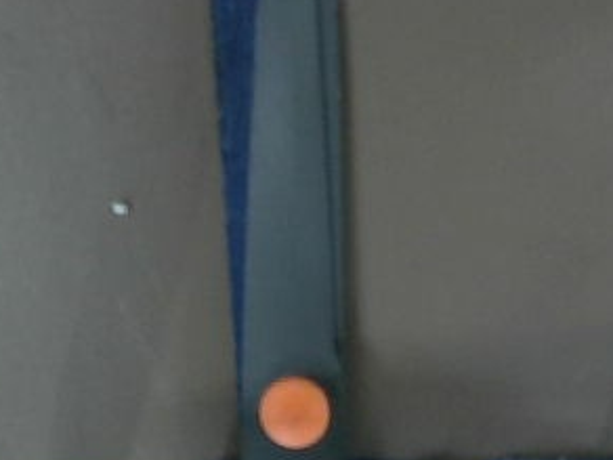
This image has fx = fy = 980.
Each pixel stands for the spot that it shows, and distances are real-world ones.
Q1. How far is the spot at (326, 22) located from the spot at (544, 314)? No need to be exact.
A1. The direct distance between the spot at (326, 22) and the spot at (544, 314) works out to 2 in.

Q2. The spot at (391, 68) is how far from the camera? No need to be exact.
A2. From where the picture was taken, the spot at (391, 68) is about 5 in away.

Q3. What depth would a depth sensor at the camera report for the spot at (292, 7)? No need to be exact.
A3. The spot at (292, 7) sits 5 in from the camera.

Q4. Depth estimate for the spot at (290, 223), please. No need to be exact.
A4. The image puts the spot at (290, 223) at a depth of 6 in.

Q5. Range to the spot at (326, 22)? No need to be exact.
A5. The distance between the lens and the spot at (326, 22) is 5 in.

